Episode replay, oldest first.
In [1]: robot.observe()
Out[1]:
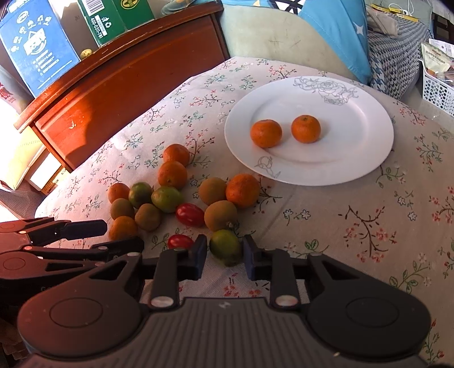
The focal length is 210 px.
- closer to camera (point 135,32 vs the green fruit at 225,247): the green fruit at 225,247
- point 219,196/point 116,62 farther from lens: point 116,62
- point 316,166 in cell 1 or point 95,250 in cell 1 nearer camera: point 95,250 in cell 1
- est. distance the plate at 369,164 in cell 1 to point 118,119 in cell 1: 426 millimetres
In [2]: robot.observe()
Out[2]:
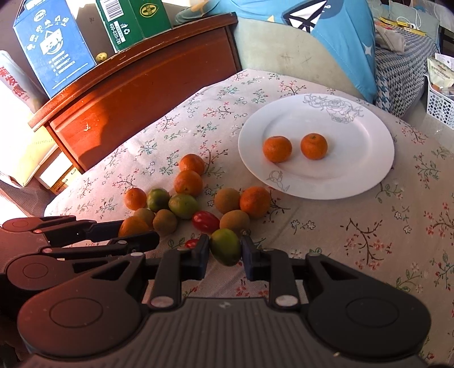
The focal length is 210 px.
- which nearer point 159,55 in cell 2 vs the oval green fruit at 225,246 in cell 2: the oval green fruit at 225,246 in cell 2
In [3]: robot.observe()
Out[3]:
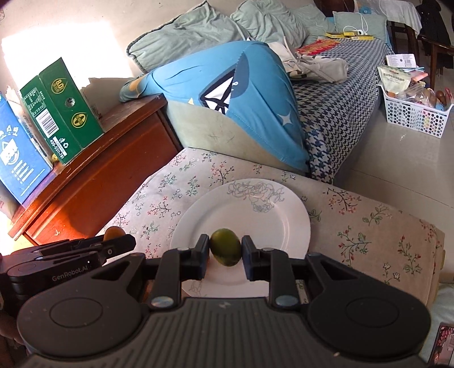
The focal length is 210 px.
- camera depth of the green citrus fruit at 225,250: 135 millimetres
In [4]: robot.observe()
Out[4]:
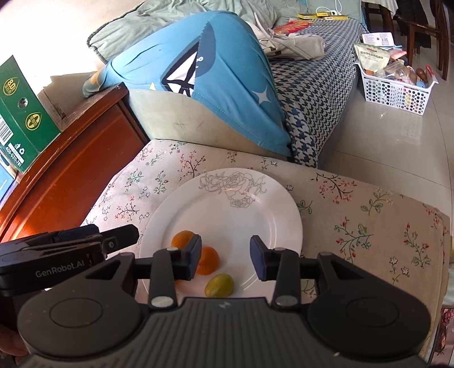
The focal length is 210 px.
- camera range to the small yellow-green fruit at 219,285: 187 millimetres
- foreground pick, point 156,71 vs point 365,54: point 156,71
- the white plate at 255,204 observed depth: 254 millimetres
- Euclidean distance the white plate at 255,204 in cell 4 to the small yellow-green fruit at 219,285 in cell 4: 108 millimetres
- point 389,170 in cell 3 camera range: 642 millimetres
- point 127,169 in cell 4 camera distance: 426 millimetres
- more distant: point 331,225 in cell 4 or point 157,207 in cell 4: point 157,207 in cell 4
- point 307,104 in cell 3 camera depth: 406 millimetres
